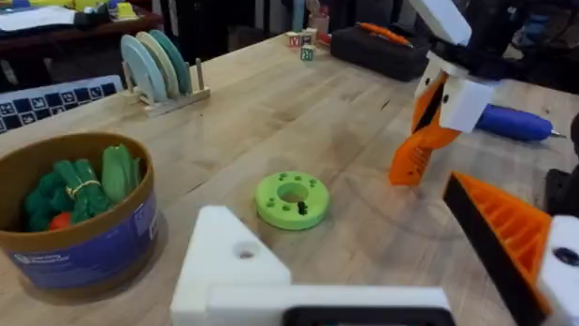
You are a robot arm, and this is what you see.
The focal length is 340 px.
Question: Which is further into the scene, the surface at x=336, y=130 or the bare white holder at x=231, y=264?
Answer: the surface at x=336, y=130

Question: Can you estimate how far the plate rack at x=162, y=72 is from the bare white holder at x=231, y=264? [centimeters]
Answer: around 52 cm

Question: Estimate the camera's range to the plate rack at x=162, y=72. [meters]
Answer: around 0.56 m

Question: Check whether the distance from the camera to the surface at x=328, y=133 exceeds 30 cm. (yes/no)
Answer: yes

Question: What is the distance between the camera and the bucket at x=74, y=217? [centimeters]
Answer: around 27 cm

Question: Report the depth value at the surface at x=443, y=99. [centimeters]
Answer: around 37 cm

